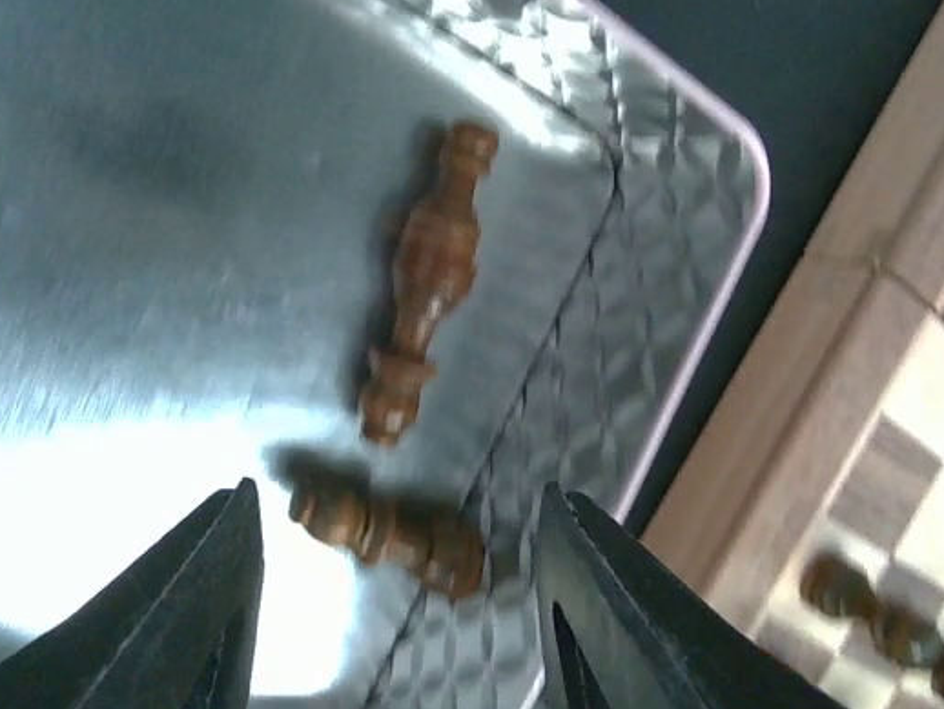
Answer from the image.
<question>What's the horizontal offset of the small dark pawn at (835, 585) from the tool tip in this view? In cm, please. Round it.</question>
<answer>The lateral move that lines the hand up with the small dark pawn at (835, 585) is 11cm right.</answer>
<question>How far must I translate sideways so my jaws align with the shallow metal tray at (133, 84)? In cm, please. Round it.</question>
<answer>The lateral move that lines the hand up with the shallow metal tray at (133, 84) is 5cm left.</answer>
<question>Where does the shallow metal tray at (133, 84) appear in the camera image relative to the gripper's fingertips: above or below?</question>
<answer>The shallow metal tray at (133, 84) appears above the gripper's fingertips in the camera image.</answer>
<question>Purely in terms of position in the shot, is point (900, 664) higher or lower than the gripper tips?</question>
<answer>Point (900, 664) is lower in the shot.</answer>
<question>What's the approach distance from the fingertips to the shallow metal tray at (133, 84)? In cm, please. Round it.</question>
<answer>Measured along the approach axis, the fingertips are short of the shallow metal tray at (133, 84) by 6cm.</answer>
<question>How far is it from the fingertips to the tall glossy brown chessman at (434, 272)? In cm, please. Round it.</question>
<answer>From the fingertips, the distance to the tall glossy brown chessman at (434, 272) comes to 6cm.</answer>
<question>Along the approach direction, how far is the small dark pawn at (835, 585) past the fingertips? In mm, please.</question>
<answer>Only counting the approach direction, the small dark pawn at (835, 585) is forward of the fingertip plane by 55mm.</answer>
